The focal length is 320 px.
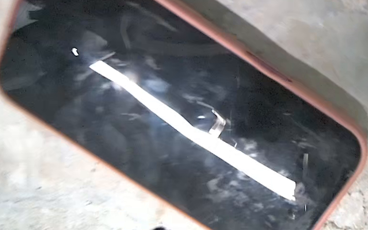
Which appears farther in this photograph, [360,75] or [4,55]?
[4,55]

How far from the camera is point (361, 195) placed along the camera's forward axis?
13.2cm

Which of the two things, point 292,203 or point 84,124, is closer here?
point 292,203

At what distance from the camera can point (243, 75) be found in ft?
0.41

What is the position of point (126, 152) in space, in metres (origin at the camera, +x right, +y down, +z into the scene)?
(-0.022, 0.014, 0.157)

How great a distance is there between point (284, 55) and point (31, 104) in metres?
0.11

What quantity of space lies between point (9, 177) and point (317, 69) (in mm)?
160

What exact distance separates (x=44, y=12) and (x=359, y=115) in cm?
13.3

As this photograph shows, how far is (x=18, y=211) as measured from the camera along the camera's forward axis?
20.5 centimetres

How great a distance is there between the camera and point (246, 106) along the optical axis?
0.13m

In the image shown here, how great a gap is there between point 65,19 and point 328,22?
0.342 ft

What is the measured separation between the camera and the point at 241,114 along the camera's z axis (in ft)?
0.43

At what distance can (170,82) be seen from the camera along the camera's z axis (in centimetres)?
13.9

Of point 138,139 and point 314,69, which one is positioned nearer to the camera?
point 314,69

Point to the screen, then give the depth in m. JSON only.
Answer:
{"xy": [177, 98], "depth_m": 0.140}

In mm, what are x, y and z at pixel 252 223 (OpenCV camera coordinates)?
(31, 44, 146)

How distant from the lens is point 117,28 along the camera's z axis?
13.9 centimetres

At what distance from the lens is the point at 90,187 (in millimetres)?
185
